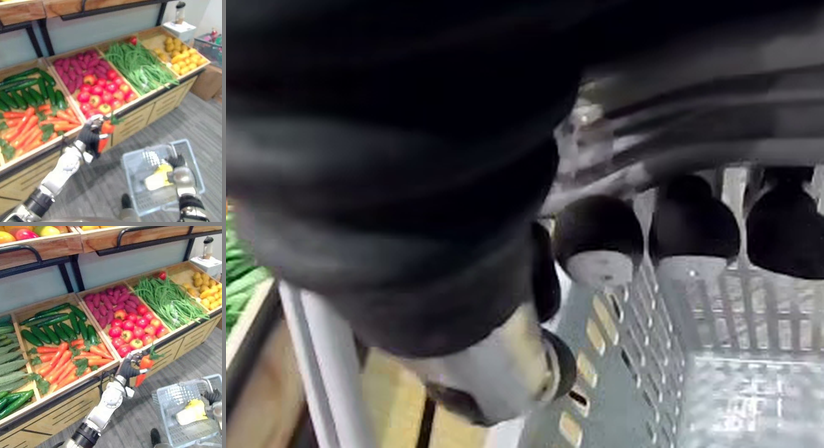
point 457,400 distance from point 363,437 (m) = 0.027
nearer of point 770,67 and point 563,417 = point 770,67
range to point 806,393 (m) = 0.289
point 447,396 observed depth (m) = 0.088
